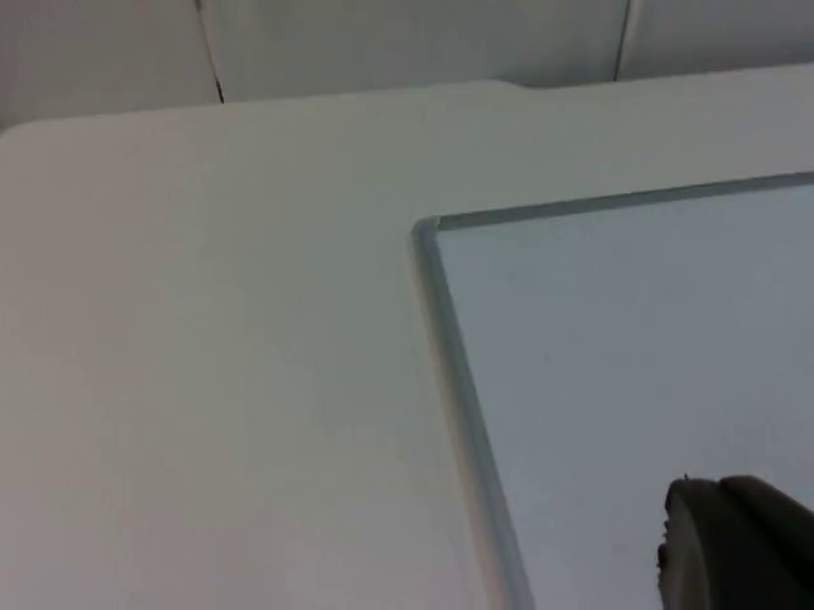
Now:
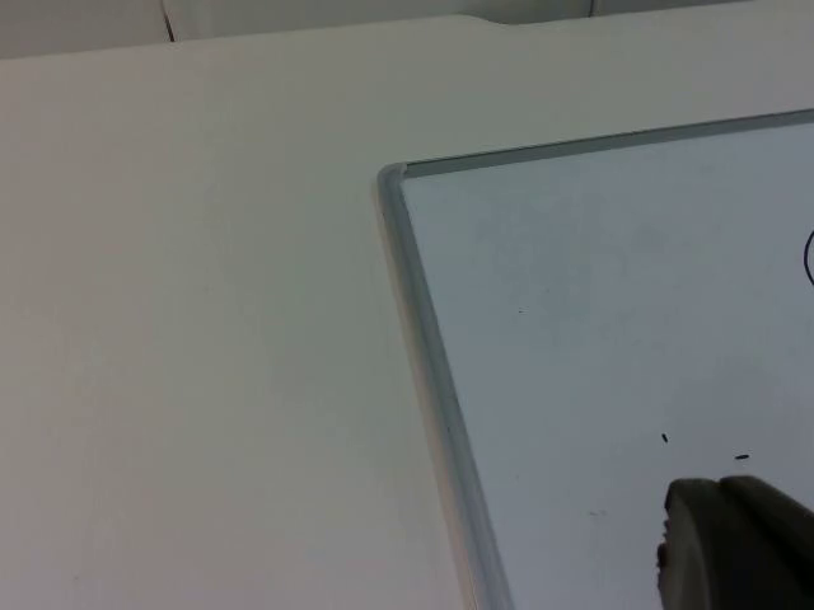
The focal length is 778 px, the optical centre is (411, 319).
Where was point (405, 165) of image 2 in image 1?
[438, 219]
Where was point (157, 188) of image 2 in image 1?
[208, 238]
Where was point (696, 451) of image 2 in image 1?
hidden
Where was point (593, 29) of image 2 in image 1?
[618, 92]
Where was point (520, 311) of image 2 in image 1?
[548, 358]
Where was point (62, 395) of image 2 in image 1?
[119, 430]
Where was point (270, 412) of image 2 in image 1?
[311, 449]
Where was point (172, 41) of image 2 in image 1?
[222, 102]
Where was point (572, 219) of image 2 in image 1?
[598, 271]
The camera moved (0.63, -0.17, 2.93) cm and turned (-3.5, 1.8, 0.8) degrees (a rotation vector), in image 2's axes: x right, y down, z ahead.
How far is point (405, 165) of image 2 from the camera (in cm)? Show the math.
Match in image 1: (438, 219)
Lens distortion: small
With the camera's turn undone = (438, 219) rotated by (3.5, -1.8, -0.8) degrees = (412, 170)
Disparity in x = 412 − 405 = 7 px, too small to triangulate
Estimated depth ≈ 58.2 cm
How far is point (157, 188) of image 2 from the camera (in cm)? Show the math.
Match in image 1: (208, 238)
Lens distortion: small
With the camera's turn undone = (208, 238) rotated by (3.5, -1.8, -0.8) degrees = (178, 192)
Disparity in x = 178 − 157 = 21 px
Pixels from centre = 178 − 411 = -233 px
Depth = (focal length × move right − pixels from centre × move ahead) / disparity = (778 × 0.63 − (-233) × 2.93) / 21 = (490.14 − (-682.69)) / 21 = 1172.83 / 21 = 55.8 cm
